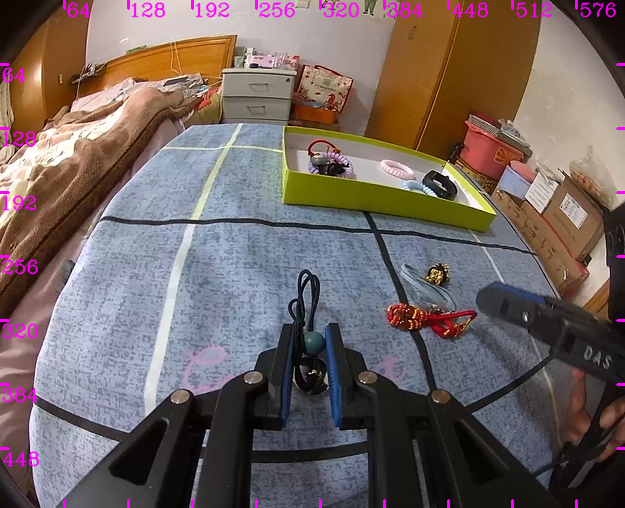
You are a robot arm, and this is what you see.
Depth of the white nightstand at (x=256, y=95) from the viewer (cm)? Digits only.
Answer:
101.0
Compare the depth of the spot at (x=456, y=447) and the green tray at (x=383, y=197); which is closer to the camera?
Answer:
spot at (x=456, y=447)
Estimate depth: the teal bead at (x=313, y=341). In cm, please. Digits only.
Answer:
11.2
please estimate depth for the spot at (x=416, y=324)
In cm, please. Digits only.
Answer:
14.4
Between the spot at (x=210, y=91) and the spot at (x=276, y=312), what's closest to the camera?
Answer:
spot at (x=276, y=312)
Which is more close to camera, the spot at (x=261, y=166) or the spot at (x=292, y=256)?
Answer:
spot at (x=292, y=256)
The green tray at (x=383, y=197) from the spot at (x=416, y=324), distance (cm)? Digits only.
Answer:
12.6
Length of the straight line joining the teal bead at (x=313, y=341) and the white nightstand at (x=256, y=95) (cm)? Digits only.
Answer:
133.9
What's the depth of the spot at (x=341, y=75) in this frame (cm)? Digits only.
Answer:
122.6
